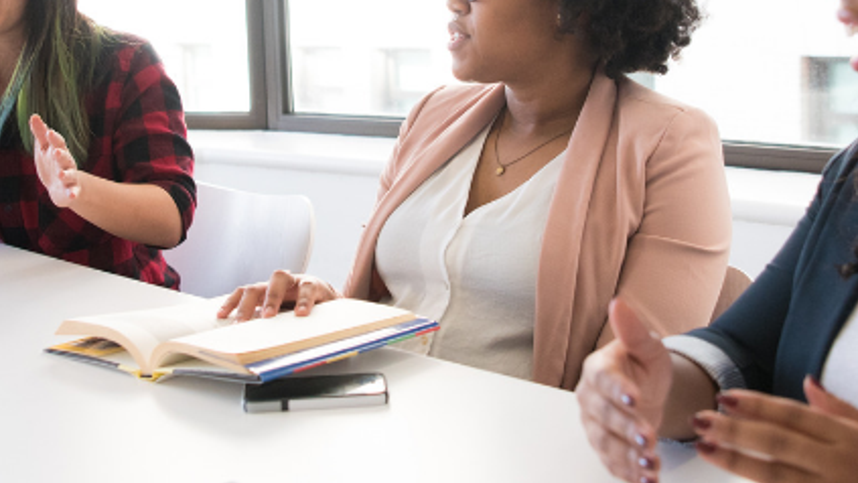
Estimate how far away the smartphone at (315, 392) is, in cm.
130.0
